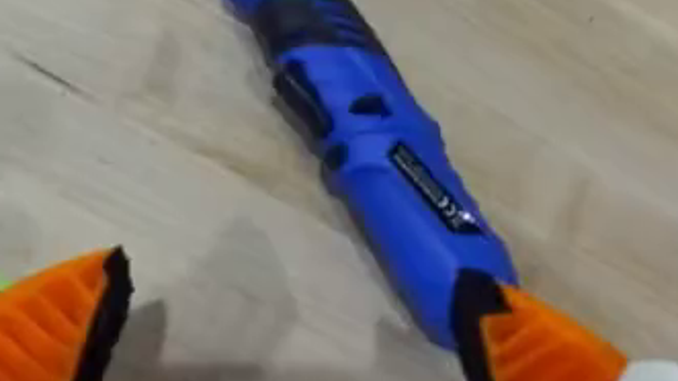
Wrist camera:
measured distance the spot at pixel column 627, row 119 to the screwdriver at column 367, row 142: 162 mm
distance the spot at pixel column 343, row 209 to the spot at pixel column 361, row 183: 34 mm
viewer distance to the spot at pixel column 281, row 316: 319 mm
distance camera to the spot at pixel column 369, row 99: 315 mm
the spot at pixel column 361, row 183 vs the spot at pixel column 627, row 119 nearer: The spot at pixel column 361, row 183
